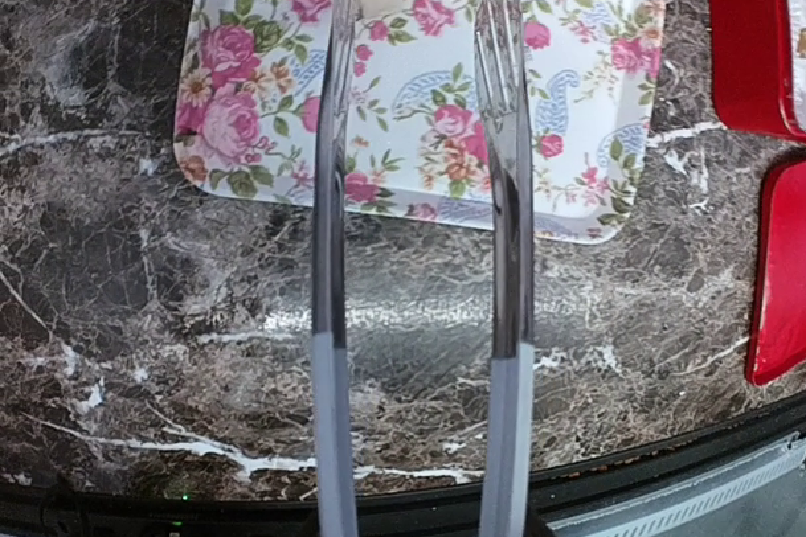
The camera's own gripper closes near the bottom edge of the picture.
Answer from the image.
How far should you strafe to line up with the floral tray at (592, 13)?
Right: 8.5 centimetres.

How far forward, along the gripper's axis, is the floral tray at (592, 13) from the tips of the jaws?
About 16.1 centimetres.

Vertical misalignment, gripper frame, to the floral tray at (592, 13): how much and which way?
Up: 13.2 centimetres.

